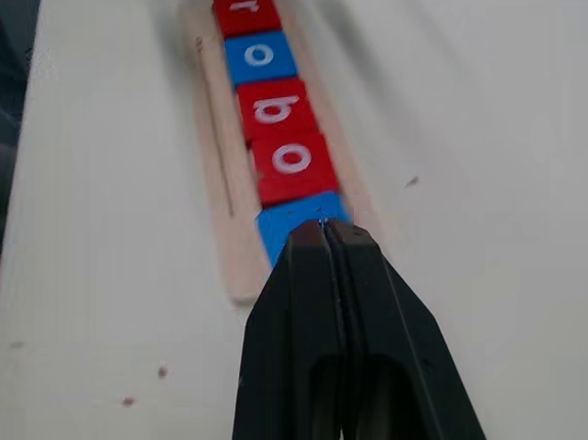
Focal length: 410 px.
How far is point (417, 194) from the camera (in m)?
0.169
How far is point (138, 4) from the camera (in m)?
0.226
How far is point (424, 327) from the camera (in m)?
0.065
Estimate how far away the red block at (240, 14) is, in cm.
21.2
